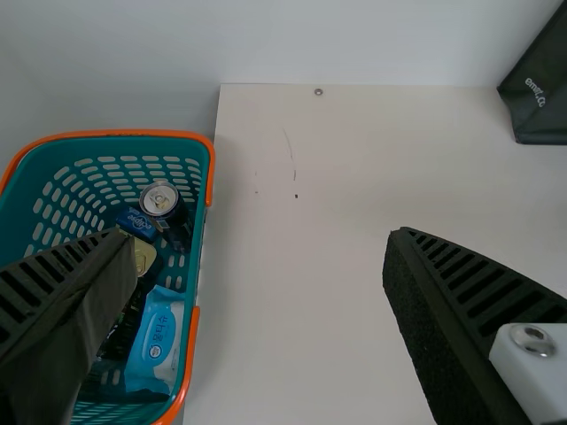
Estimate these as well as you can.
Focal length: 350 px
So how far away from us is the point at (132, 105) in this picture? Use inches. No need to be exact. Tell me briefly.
From the viewpoint of this photo, the point at (132, 105) is 26 in away.
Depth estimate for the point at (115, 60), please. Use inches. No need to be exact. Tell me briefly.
The point at (115, 60) appears at a camera distance of 22 in.
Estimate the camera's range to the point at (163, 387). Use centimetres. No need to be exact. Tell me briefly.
The point at (163, 387) appears at a camera distance of 48 cm.
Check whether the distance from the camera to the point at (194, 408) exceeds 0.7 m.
No.
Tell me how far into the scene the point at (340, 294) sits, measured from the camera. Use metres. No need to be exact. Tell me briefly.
Relative to the camera, the point at (340, 294) sits at a depth of 0.44 m.
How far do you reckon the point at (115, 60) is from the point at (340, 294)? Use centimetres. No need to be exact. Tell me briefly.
As the crow flies, the point at (115, 60) to the point at (340, 294) is 51 cm.
